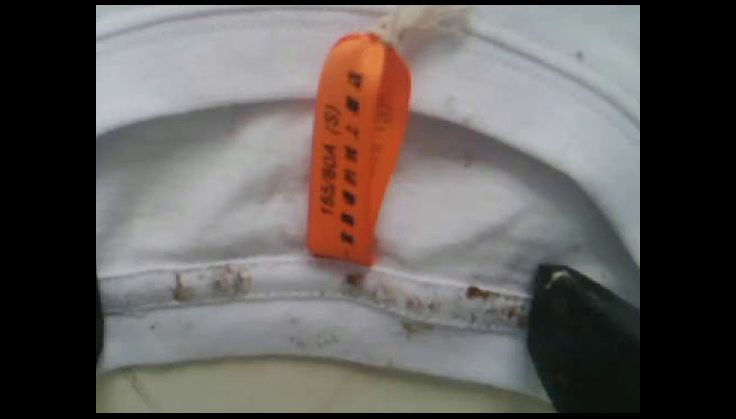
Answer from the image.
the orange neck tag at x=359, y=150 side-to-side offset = right: 0.7 centimeters
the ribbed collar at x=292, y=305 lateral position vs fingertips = left: 0.6 centimeters
